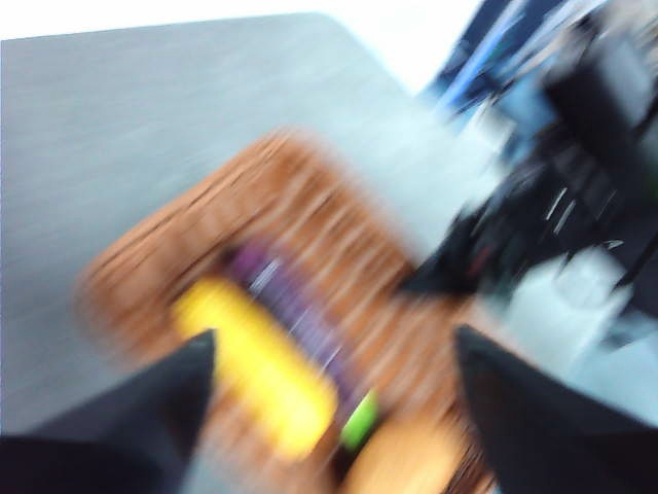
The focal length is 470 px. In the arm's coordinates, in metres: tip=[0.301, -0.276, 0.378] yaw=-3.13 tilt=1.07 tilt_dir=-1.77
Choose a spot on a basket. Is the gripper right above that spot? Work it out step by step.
Basket: pixel (309, 216)
Spot straight below the gripper: below the image
Offset right in the image: about 0.062 m
Offset up in the image: about 0.276 m
Image right, in the arm's axes = (cos(yaw), sin(yaw)) = (cos(-3.13), sin(-3.13)) = (-1.000, -0.012)
Image up, in the arm's axes = (-sin(yaw), cos(yaw)) = (0.012, -1.000)
Move = offset right * image right + offset up * image up = 0.062 * (-1.000, -0.012) + 0.276 * (0.012, -1.000) = (-0.059, -0.277) m
Goal = tip + move = (0.301, -0.276) + (-0.059, -0.277) = (0.242, -0.553) m
Length of the move = sqrt((-0.059)^2 + (-0.277)^2) = 0.283 m
Lined up (within 0.02 m)? 0.283 >= 0.02, so no
